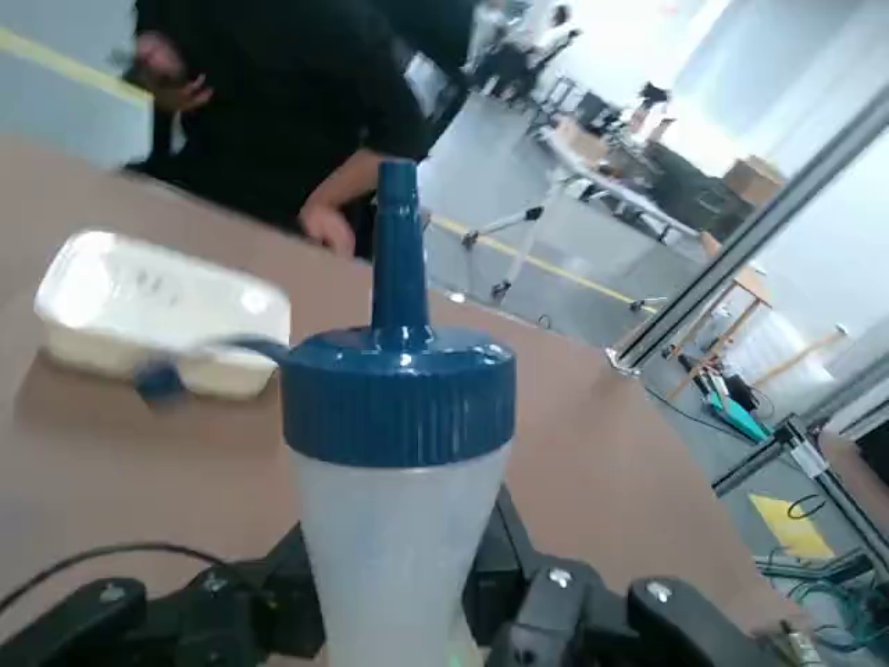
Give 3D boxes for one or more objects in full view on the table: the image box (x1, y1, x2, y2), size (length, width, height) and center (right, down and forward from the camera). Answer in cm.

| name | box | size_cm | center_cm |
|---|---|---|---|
| white rectangular tray | [35, 231, 290, 397] | [19.4, 11.8, 6.4] | [-25.1, -0.7, 49.4] |

